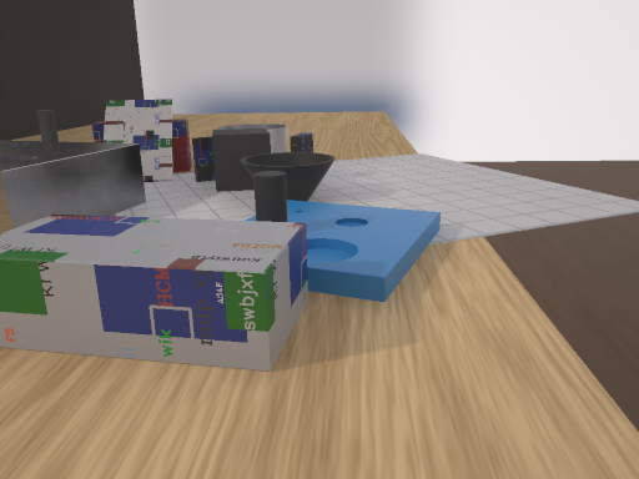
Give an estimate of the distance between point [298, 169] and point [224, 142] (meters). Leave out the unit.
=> 0.122
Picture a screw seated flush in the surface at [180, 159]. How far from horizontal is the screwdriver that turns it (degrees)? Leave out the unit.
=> 0
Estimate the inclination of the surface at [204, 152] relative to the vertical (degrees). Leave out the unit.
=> 0
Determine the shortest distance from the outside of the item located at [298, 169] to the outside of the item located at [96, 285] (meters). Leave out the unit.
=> 0.190
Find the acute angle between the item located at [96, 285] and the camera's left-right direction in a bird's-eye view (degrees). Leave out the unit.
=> 11
